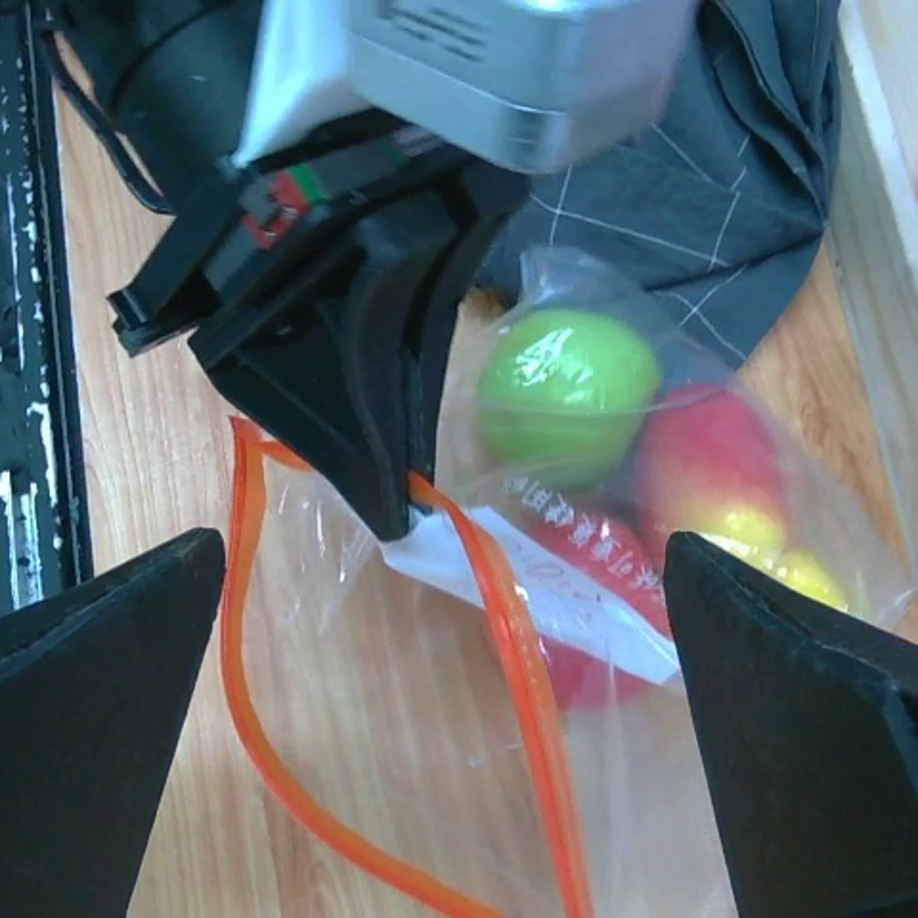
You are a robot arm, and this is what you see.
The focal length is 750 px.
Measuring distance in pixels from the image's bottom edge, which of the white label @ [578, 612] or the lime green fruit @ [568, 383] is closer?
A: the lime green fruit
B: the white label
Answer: B
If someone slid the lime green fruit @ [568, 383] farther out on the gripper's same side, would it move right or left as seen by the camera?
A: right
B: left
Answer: A
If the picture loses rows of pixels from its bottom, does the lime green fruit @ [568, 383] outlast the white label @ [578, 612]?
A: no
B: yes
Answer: B
